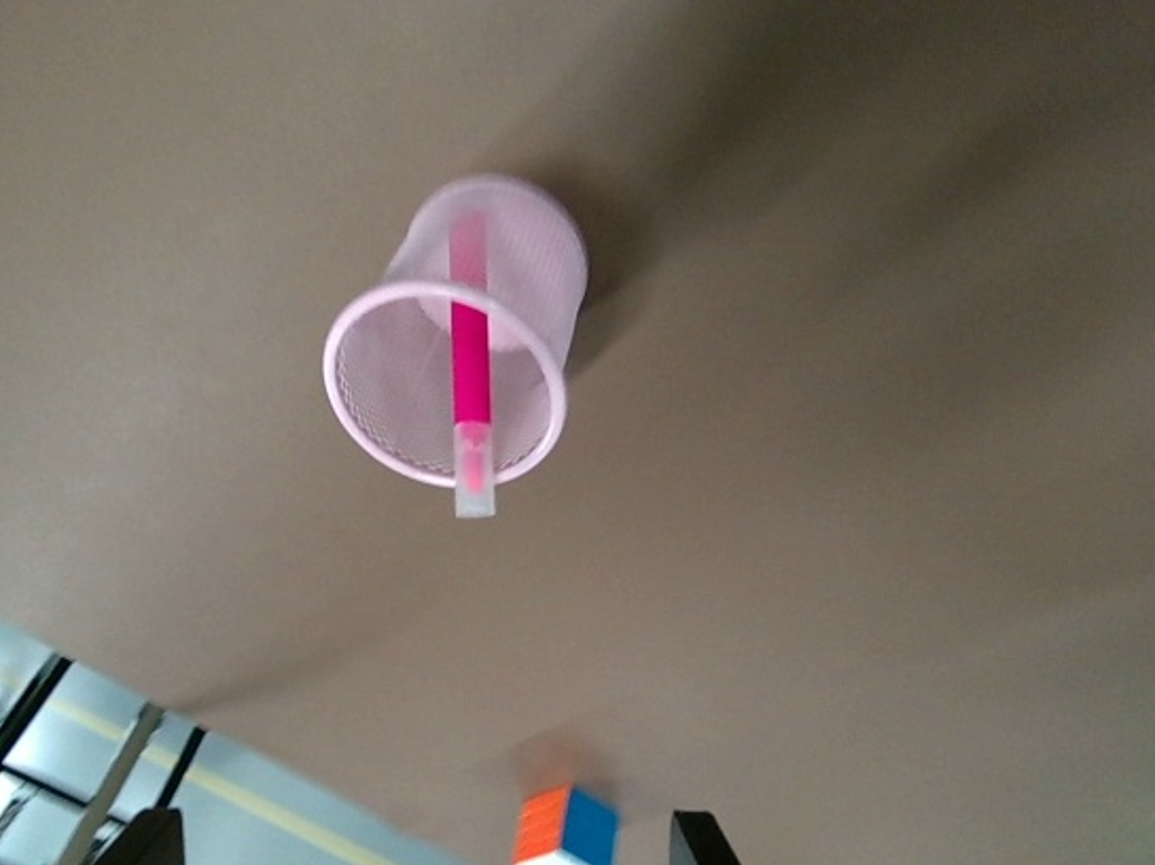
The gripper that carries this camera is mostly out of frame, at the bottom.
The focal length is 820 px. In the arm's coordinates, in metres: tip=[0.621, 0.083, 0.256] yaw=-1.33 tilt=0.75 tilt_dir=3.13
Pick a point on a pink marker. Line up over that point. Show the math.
Pink marker: pixel (473, 465)
Spot straight below the gripper: (555, 363)
Error right in the picture ≈ -0.028 m
Error up in the picture ≈ -0.047 m
Picture right, in the arm's axes = (cos(yaw), sin(yaw)) = (cos(-1.33), sin(-1.33)) = (0.238, -0.971)
Picture up, in the arm's axes = (-sin(yaw), cos(yaw)) = (0.971, 0.238)
Move = error right × picture right + error up × picture up = -0.028 × (0.238, -0.971) + (-0.047) × (0.971, 0.238) = (-0.052, 0.016) m
New position = tip + move = (0.621, 0.083) + (-0.052, 0.016) = (0.569, 0.099) m
Distance to move = √((-0.052)² + 0.016²) = 0.054 m
Already lined up (within 0.02 m)? 0.054 ≥ 0.02, so no
